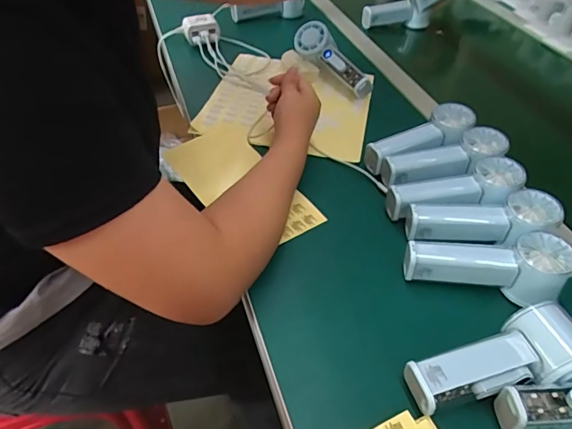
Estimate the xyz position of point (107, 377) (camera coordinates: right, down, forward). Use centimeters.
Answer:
(-21.4, 19.5, 52.8)

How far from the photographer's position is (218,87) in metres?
0.694

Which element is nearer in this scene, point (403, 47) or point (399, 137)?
point (399, 137)

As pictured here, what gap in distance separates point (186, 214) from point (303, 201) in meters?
0.195

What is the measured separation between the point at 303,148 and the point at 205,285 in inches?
9.09

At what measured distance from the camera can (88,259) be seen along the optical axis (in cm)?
32.9

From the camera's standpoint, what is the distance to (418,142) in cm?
57.0

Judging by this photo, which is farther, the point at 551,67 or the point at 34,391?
the point at 551,67

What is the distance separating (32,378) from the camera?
0.511 metres

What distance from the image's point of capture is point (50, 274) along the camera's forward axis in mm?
472

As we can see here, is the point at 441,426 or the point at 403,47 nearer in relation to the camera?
the point at 441,426

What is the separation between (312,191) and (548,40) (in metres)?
0.763

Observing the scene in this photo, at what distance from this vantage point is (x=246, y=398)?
64.3 cm

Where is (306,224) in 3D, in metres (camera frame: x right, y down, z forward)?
(0.023, 0.012, 0.501)

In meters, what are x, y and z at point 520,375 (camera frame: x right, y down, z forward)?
(0.187, 0.129, 0.351)

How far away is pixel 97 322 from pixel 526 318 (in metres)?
0.464

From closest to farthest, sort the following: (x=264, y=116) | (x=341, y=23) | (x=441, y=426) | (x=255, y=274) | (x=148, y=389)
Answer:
(x=441, y=426) → (x=255, y=274) → (x=148, y=389) → (x=264, y=116) → (x=341, y=23)

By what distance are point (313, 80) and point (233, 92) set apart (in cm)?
13.4

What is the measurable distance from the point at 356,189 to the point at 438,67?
1.688 meters

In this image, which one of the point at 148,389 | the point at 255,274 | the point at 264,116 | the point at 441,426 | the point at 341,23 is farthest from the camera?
the point at 341,23

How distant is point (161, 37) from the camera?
2.602ft

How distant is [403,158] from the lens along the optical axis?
54.2cm

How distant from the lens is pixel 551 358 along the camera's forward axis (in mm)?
363
